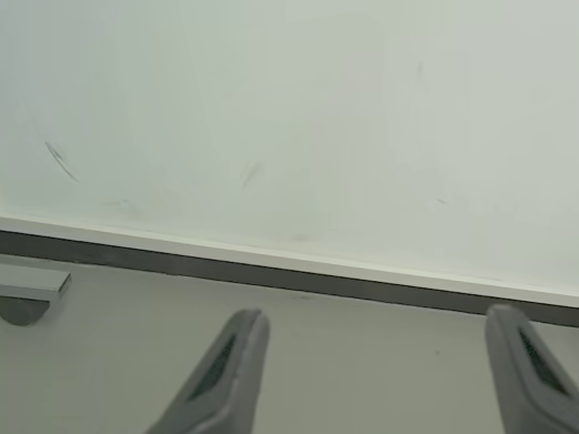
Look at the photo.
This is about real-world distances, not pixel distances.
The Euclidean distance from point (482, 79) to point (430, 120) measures 8.4 centimeters.
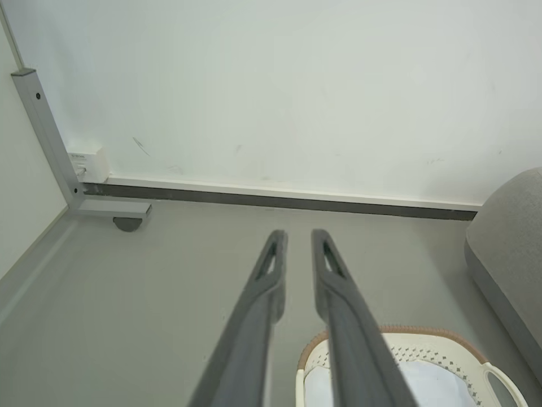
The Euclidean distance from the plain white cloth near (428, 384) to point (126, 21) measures 91.1 centimeters.
